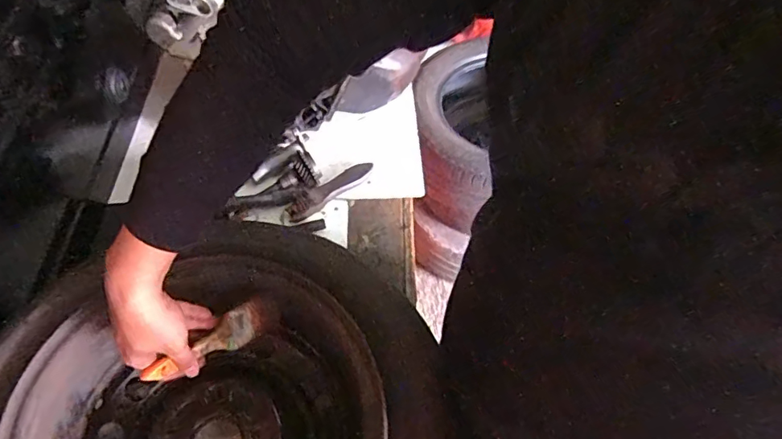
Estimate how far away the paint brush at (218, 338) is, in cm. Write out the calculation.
Opposite edges: (143, 382), (269, 298)
Real size parallel to the image plane ≈ 16.7 cm
Size in pixels = √((269 − 143)² + (382 − 298)²) = 151 px
Focal length ≈ 500 px
Depth = focal length × real size / size in pixels = 500 × 16.7 / 151 = 55.3 cm
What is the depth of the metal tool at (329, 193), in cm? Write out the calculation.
Opposite edges: (288, 215), (373, 164)
Real size parallel to the image plane ≈ 17.7 cm
Size in pixels = √((373 − 288)² + (215 − 164)²) = 99 px
Depth = focal length × real size / size in pixels = 500 × 17.7 / 99 = 89.4 cm
